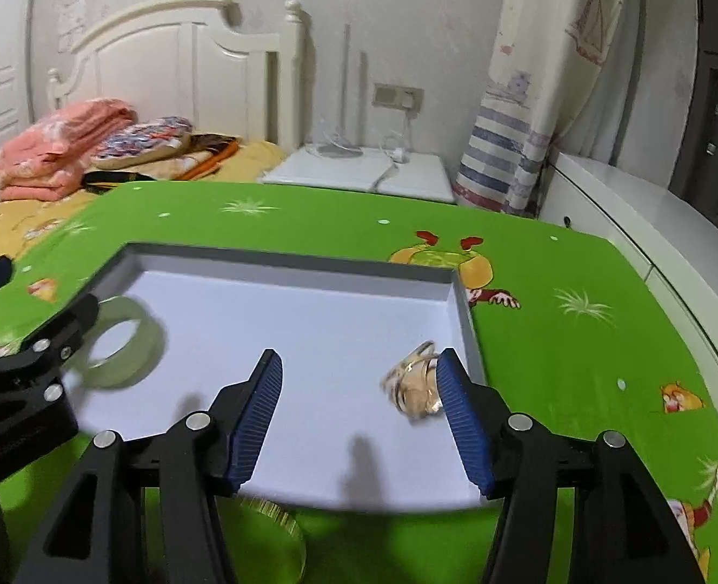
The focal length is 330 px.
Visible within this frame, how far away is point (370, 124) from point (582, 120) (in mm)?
750

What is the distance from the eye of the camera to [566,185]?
0.544 meters

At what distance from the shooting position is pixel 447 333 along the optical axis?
22.6cm

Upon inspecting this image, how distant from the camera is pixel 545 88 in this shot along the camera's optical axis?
1.594 ft

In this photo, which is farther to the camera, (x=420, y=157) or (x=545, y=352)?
(x=420, y=157)

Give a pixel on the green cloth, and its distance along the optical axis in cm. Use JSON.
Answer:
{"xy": [573, 405], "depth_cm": 18.2}

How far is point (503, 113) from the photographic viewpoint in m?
0.720

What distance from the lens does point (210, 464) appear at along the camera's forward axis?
64 mm

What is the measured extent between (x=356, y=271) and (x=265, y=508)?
17.0cm

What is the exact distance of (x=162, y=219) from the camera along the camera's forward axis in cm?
34.6

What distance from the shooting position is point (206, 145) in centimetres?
95.4

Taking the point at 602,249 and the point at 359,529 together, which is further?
the point at 602,249

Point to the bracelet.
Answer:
(413,386)

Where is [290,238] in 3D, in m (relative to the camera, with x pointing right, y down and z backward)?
(-0.068, -0.053, -0.324)

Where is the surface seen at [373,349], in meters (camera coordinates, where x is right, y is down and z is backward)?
(0.010, 0.037, -0.215)

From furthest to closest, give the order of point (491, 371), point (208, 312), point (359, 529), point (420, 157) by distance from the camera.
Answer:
point (420, 157)
point (208, 312)
point (491, 371)
point (359, 529)

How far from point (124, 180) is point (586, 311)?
1.078 metres

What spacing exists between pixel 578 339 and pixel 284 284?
0.244 m

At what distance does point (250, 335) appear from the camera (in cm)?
21.6
